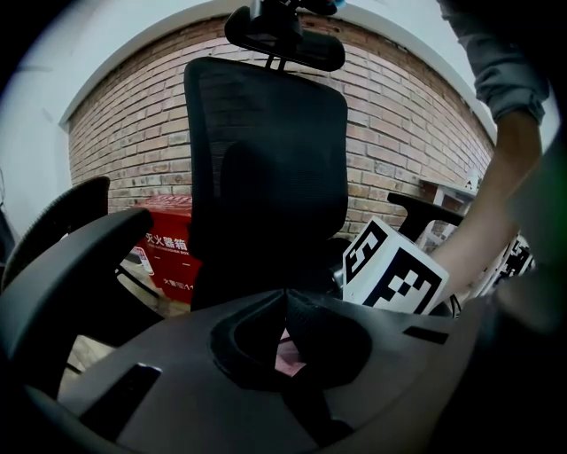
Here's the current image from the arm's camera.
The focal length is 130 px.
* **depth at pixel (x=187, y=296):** 0.538 metres
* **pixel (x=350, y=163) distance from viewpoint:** 0.500 metres
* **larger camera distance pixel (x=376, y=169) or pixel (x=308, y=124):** Pixel (x=376, y=169)
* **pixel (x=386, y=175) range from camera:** 0.513 metres
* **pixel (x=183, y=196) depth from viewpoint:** 0.502 metres
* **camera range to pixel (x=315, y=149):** 0.361 metres
